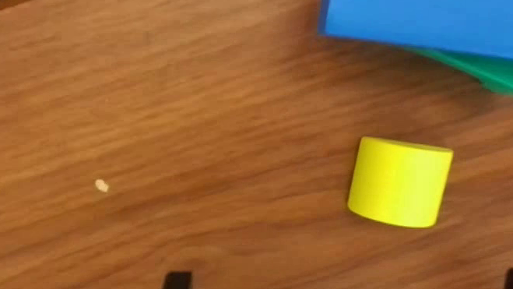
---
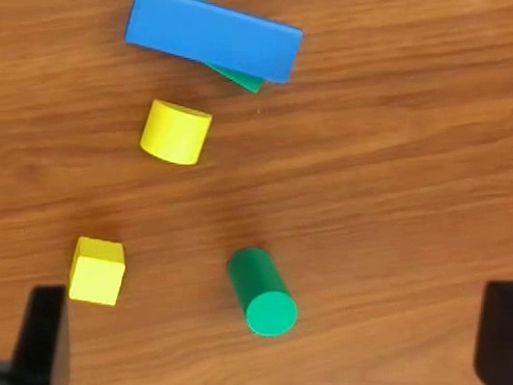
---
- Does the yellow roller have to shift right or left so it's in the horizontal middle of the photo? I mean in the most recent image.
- right
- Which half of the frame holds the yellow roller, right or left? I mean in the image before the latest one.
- right
